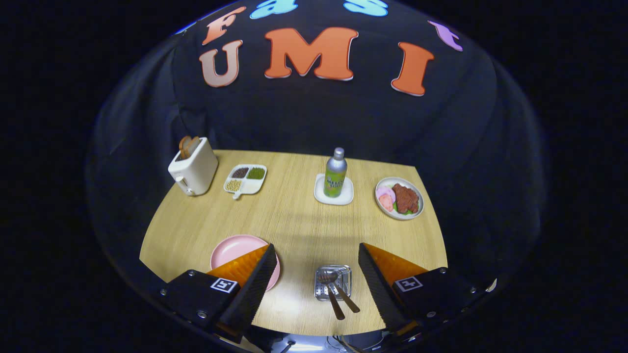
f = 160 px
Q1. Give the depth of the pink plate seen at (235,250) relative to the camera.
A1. about 36.5 centimetres

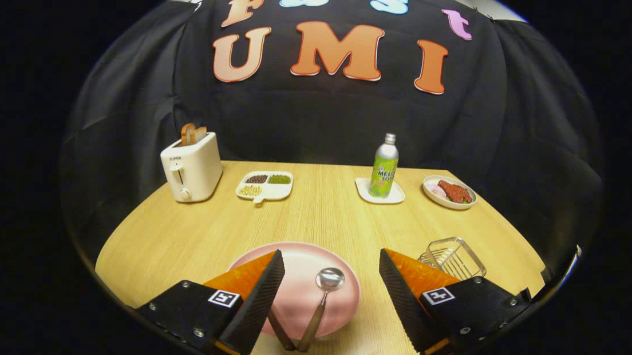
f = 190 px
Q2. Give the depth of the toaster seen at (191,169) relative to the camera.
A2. about 38.1 centimetres

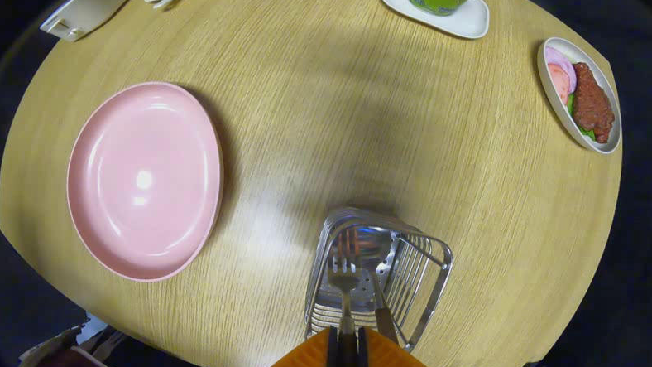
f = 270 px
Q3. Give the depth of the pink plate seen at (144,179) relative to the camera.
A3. about 22.5 centimetres

